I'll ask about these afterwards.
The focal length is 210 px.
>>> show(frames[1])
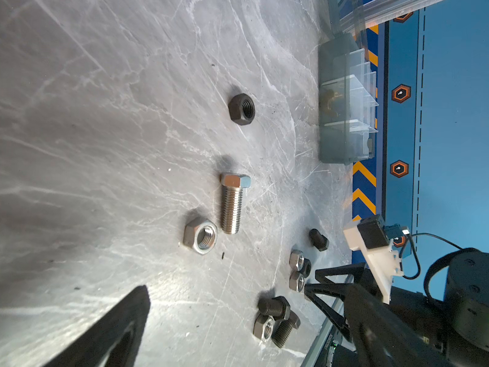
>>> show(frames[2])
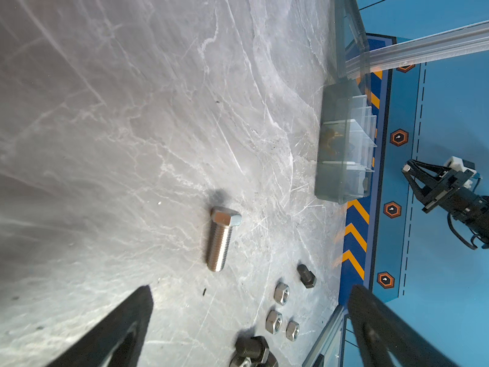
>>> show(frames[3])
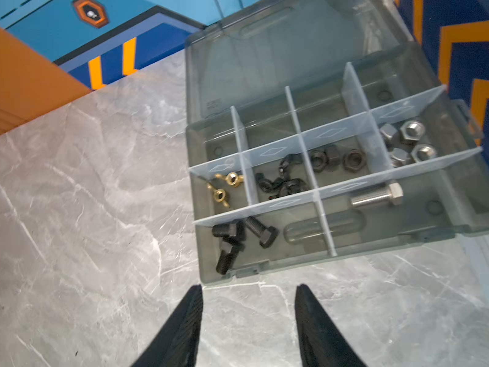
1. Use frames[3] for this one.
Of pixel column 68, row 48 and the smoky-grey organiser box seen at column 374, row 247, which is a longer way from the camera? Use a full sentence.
Of the pair pixel column 68, row 48 and the smoky-grey organiser box seen at column 374, row 247, the one farther out is pixel column 68, row 48.
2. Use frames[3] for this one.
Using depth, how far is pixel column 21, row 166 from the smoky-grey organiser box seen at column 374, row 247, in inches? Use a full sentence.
The smoky-grey organiser box seen at column 374, row 247 lies at a distance from pixel column 21, row 166 of about 27.4 in.
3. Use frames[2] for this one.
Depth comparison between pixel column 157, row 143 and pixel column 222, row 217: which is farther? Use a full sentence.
Between pixel column 157, row 143 and pixel column 222, row 217, the one lying at greater depth is pixel column 222, row 217.
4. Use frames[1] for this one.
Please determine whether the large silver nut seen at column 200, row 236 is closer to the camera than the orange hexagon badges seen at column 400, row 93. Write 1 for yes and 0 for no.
1
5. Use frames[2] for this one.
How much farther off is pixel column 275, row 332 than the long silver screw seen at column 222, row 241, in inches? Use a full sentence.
Pixel column 275, row 332 is farther from the camera than the long silver screw seen at column 222, row 241 by 4.1 in.
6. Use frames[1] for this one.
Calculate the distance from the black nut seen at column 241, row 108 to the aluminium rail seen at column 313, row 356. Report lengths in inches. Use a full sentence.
Between the black nut seen at column 241, row 108 and the aluminium rail seen at column 313, row 356, the distance is 17.5 in.
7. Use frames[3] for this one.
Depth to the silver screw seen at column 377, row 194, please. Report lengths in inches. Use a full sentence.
The camera sees the silver screw seen at column 377, row 194 at a depth of 9.1 in.
